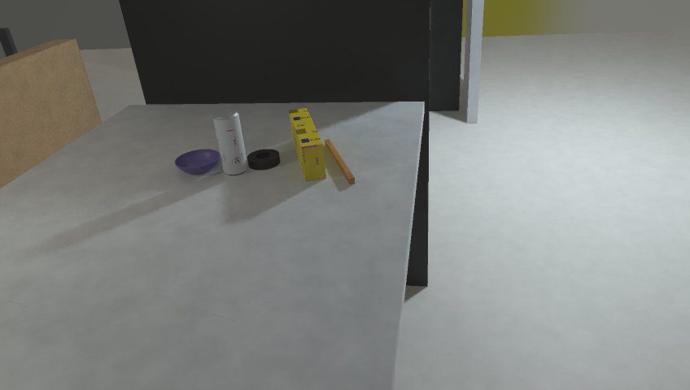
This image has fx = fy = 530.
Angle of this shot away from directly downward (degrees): 61
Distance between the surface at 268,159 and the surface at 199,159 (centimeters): 17.3
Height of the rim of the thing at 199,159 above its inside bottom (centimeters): 2.1
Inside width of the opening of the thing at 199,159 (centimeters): 9.6
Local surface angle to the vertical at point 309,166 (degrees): 0
